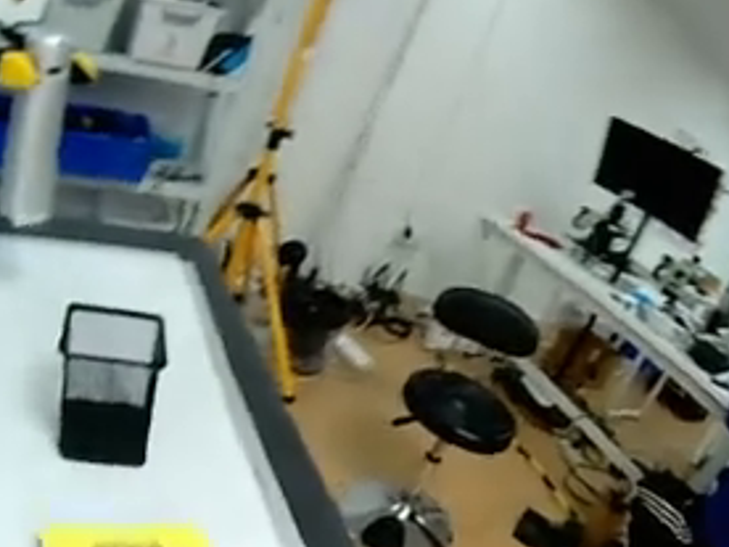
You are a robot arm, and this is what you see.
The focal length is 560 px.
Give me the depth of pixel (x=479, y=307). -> ~59.2 inches
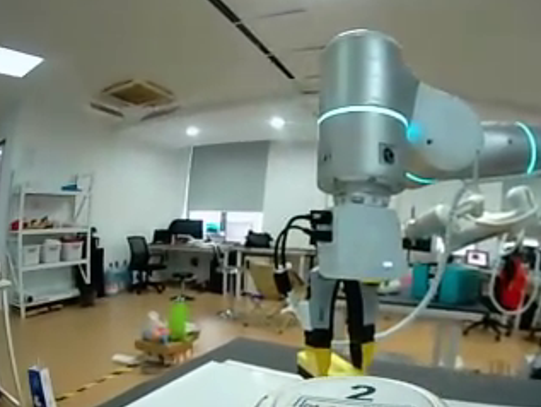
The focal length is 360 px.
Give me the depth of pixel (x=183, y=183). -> ~250.2 inches
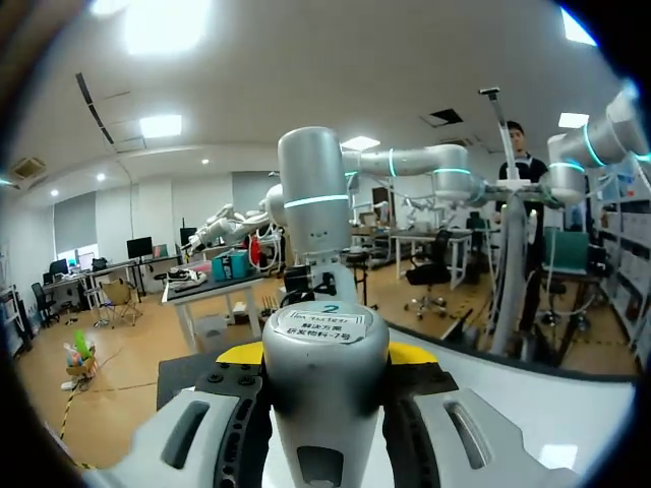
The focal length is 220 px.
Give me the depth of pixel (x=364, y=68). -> ~62.3 inches
